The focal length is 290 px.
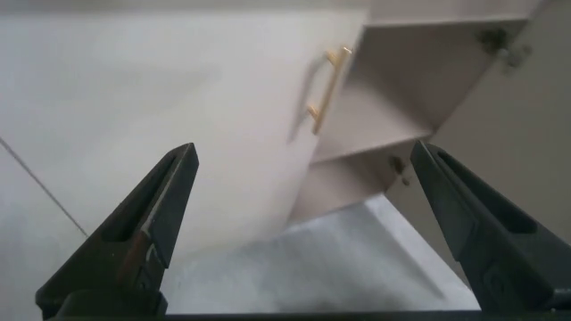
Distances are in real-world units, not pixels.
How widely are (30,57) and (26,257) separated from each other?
24.2 cm

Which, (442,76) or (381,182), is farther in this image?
(381,182)

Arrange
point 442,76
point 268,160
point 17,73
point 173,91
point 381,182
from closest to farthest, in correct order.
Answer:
point 17,73, point 173,91, point 268,160, point 442,76, point 381,182

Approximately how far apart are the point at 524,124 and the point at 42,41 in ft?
2.37

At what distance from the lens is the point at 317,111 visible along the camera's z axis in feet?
1.37

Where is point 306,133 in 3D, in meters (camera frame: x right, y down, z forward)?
(0.036, -0.048, 0.466)

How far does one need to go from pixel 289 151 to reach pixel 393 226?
0.67 meters

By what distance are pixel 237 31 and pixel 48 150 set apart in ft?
0.67

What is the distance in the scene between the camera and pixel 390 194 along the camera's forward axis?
89.2 centimetres

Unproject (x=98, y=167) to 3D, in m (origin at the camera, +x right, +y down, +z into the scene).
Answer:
(-0.198, 0.004, 0.309)

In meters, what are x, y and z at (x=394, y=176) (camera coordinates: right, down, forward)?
(0.333, 0.041, 0.868)

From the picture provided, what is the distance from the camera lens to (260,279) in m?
0.81

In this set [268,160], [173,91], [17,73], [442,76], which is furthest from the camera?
[442,76]

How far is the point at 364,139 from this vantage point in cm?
65.0

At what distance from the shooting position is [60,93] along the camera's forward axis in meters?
0.23

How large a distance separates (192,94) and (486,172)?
2.144 ft

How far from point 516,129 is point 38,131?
2.433 feet

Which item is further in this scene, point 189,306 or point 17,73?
point 189,306

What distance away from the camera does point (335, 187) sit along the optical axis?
0.89m

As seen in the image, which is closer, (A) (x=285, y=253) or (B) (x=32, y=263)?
(B) (x=32, y=263)

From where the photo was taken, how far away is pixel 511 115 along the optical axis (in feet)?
1.85

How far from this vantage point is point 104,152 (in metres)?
0.30

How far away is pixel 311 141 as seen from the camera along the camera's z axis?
0.49m
